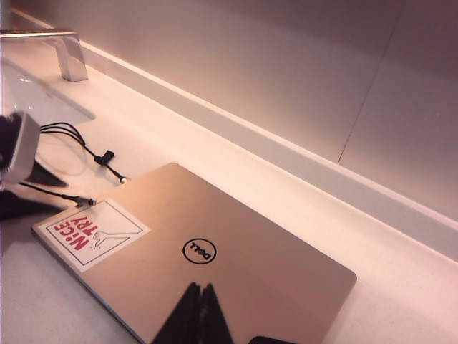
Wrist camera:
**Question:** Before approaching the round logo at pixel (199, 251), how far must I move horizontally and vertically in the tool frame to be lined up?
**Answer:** Left: 3.6 centimeters, then down: 20.0 centimeters.

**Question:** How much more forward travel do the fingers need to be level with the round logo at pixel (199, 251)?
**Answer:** Roughly 21.5 centimeters.

